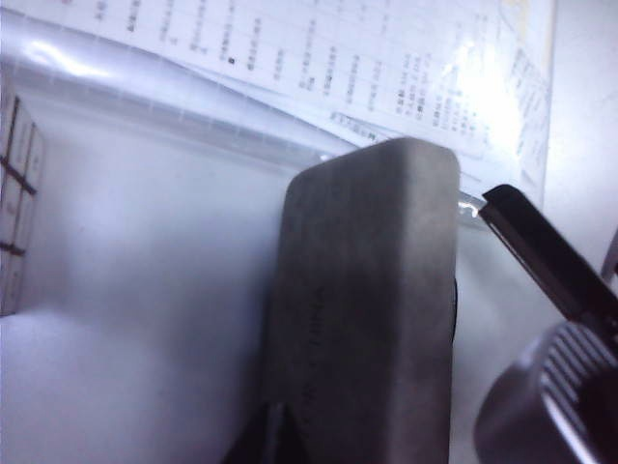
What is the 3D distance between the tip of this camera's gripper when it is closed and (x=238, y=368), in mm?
70

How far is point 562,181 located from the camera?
237 mm

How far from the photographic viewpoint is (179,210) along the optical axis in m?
0.16

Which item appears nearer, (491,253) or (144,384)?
(144,384)

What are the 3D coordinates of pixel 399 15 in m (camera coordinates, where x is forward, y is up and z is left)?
(0.194, 0.095, -0.036)

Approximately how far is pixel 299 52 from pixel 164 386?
133mm

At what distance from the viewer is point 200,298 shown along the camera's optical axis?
0.16 m

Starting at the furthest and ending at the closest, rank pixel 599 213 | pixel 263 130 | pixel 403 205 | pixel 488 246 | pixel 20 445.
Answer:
pixel 599 213 → pixel 488 246 → pixel 263 130 → pixel 20 445 → pixel 403 205

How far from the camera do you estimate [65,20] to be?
141mm

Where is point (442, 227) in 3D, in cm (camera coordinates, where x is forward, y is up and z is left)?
(10.3, 0.1, -2.9)

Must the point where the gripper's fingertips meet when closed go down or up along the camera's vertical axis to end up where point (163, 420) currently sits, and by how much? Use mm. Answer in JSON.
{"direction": "down", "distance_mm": 26}

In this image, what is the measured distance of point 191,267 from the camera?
6.20 inches

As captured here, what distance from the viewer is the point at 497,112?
0.22 meters

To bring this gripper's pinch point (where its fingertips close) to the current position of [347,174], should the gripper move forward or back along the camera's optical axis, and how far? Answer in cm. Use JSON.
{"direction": "forward", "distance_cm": 2.9}

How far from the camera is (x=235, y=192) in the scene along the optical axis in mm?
166

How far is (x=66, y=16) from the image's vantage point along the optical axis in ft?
0.46

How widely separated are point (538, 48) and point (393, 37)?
9.3 centimetres

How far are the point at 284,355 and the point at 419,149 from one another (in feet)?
0.24

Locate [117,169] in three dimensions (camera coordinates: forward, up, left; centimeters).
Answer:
(15.1, 2.2, 6.9)

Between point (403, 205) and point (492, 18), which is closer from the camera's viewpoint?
point (403, 205)

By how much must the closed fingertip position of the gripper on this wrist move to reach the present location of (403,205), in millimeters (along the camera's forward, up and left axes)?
(7, 44, -29)

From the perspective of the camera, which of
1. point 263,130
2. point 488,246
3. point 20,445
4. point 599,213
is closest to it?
point 20,445

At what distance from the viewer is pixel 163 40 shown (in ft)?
0.50

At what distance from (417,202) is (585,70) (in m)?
0.22

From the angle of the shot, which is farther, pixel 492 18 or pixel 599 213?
pixel 599 213

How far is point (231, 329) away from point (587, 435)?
12.1cm

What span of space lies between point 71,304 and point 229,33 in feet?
0.36
